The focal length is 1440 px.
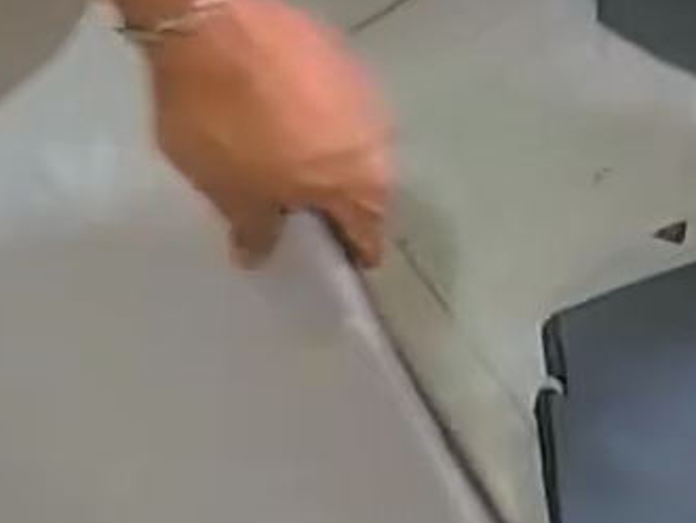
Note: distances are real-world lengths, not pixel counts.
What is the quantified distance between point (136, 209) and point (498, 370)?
17.85 inches

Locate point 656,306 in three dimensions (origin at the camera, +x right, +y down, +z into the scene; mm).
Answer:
(220, 33, 1016)

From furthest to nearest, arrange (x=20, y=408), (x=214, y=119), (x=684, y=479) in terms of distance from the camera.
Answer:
1. (x=684, y=479)
2. (x=20, y=408)
3. (x=214, y=119)

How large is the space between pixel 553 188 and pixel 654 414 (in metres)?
0.182

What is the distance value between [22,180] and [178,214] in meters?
0.065

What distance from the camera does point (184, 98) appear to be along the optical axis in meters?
0.470

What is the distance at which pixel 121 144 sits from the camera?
0.618m

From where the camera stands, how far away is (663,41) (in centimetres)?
105.8

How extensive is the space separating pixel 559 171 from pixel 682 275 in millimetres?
119

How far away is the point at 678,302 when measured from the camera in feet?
3.332

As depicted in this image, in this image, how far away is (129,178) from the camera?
2.033 feet

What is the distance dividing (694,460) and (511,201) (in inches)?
9.00

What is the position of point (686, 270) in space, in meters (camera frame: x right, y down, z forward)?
(0.243, 0.007, 1.020)

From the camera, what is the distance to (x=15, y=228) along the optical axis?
62.4 centimetres

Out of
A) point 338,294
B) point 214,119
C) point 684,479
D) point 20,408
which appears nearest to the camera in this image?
point 214,119

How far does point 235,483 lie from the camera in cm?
62.7

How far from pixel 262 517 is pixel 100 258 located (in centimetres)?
12.9

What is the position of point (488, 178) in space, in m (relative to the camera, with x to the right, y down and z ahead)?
(0.103, -0.061, 1.057)

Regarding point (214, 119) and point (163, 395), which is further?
point (163, 395)

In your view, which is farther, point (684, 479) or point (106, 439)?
point (684, 479)

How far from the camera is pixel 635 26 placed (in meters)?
1.061

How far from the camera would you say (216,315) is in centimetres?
62.8
